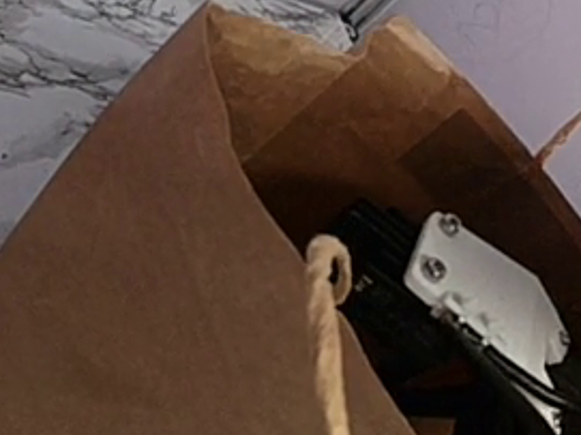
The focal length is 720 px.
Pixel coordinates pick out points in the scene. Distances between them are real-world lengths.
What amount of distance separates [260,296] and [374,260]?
0.120 feet

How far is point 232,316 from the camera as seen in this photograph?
0.654ft

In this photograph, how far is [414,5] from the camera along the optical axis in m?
0.96

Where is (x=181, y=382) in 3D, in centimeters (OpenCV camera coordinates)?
(-3.4, 5.2, 22.3)

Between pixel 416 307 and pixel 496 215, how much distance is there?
9.7 cm

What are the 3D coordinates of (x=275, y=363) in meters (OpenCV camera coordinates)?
(-0.004, 0.039, 0.192)

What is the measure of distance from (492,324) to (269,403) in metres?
0.07

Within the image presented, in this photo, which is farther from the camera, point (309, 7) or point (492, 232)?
point (309, 7)

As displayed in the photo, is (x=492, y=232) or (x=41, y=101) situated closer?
(x=492, y=232)

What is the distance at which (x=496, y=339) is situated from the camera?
0.21 m

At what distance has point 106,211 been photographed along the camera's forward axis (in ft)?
0.77

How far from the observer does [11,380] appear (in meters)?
0.30

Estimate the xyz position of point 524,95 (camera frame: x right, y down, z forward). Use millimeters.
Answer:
(285, -146, 842)

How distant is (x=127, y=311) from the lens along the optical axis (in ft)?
0.77

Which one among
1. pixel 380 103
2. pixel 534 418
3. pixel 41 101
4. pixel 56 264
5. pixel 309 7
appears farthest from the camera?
pixel 309 7

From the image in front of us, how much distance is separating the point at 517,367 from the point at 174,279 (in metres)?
0.11

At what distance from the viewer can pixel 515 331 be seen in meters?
0.22

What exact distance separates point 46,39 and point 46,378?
388mm

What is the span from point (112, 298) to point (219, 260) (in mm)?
58

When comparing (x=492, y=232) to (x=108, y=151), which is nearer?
(x=108, y=151)

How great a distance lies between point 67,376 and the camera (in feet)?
0.88

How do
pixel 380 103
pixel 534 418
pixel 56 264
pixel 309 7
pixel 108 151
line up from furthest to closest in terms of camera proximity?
pixel 309 7 → pixel 380 103 → pixel 56 264 → pixel 108 151 → pixel 534 418

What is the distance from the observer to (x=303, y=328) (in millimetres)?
184
